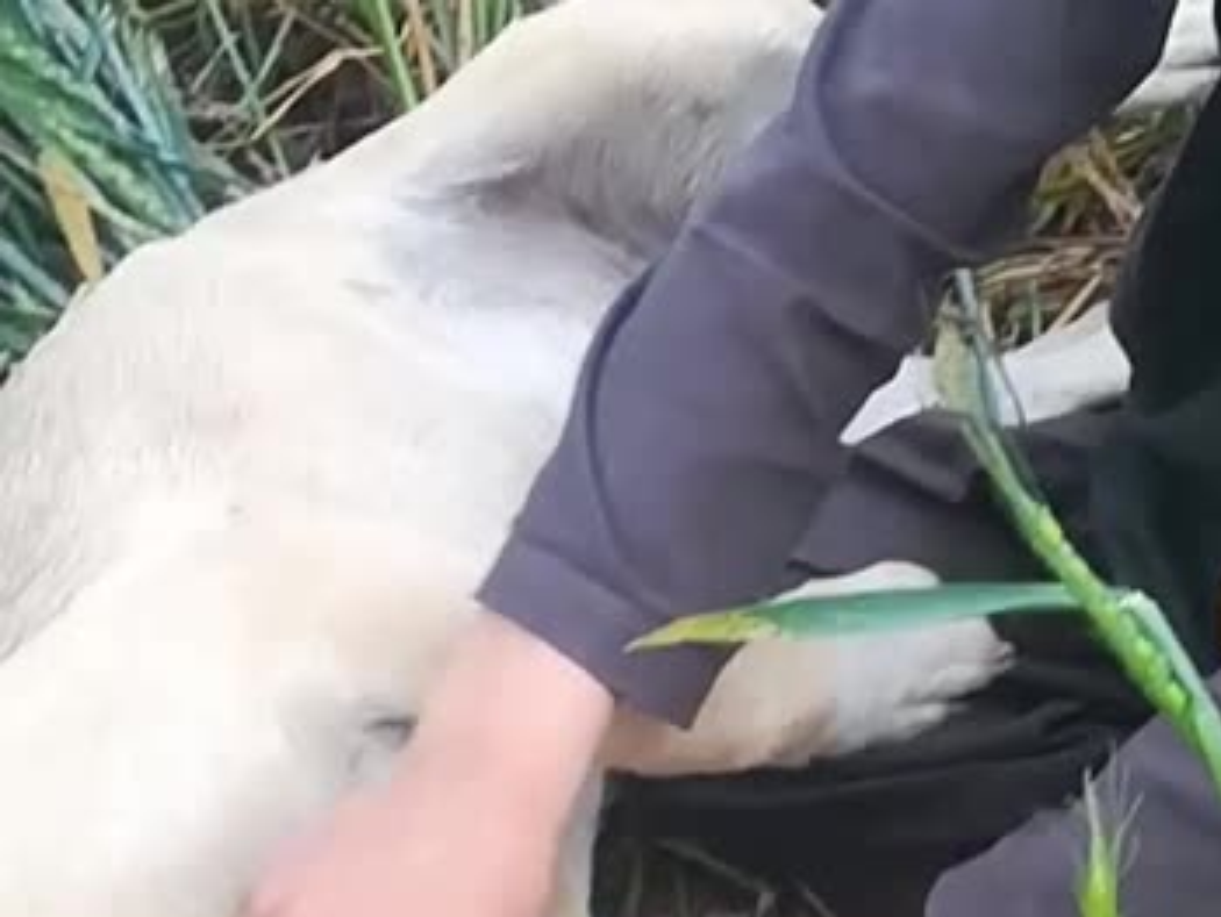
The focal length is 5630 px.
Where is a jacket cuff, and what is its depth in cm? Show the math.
Location: (598, 632)
Edge pixels: (497, 563), (702, 702)
Span in pixels = sqrt((702 - 497)^2 + (702 - 563)^2) = 248 px
Real span ≈ 11.2 cm
Distance = focal length * real span / span in pixels = 5630 * 11.2 / 248 = 254.3 cm
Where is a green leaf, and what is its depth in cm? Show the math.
Location: (859, 615)
Edge pixels: (629, 646), (1069, 594)
Span in pixels = sqrt((1069 - 629)^2 + (646 - 594)^2) = 443 px
Real span ≈ 16.5 cm
Distance = focal length * real span / span in pixels = 5630 * 16.5 / 443 = 209.7 cm
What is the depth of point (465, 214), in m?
3.009
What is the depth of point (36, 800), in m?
2.597
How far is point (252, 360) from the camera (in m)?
2.859
